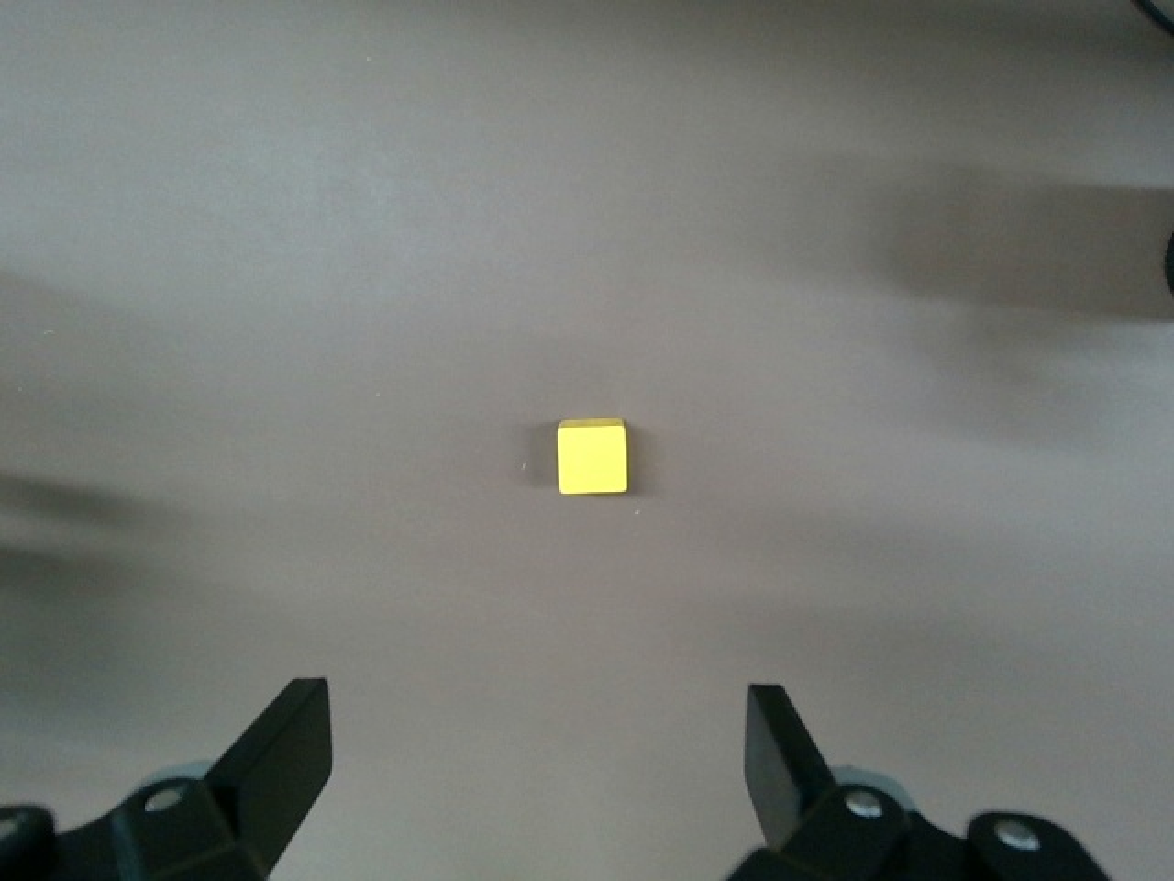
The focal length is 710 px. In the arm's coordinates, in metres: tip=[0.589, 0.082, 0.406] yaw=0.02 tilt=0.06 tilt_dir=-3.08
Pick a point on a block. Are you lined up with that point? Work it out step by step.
Block: pixel (593, 457)
Spot straight below the gripper: (602, 466)
Offset right in the picture ~ -0.007 m
Offset up in the picture ~ 0.006 m
Picture right, in the arm's axes = (cos(yaw), sin(yaw)) = (cos(0.02), sin(0.02)) = (1.000, 0.020)
Picture up, in the arm's axes = (-sin(yaw), cos(yaw)) = (-0.020, 1.000)
Move = offset right * picture right + offset up * picture up = -0.007 * (1.000, 0.020) + 0.006 * (-0.020, 1.000) = (-0.007, 0.006) m
Target = tip + move = (0.589, 0.082) + (-0.007, 0.006) = (0.582, 0.088) m
Length of the move = sqrt((-0.007)**2 + 0.006**2) = 0.009 m
Lined up (within 0.02 m)? 0.009 < 0.02, so yes
